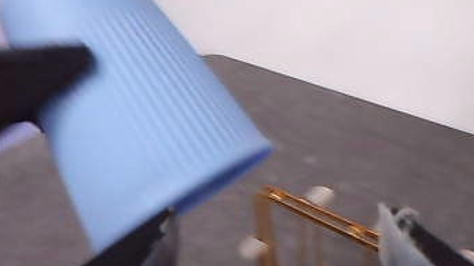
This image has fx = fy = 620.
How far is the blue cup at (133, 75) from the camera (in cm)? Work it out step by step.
Physical span ≈ 8.4 cm
Edges: (39, 120), (192, 48)
Span in pixels = √((192 - 39)² + (120 - 48)²) = 169 px
Depth = focal length × physical span / span in pixels = 620 × 8.4 / 169 = 30.8 cm
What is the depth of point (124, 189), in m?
0.273
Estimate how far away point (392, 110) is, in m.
1.022
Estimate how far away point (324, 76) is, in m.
1.093
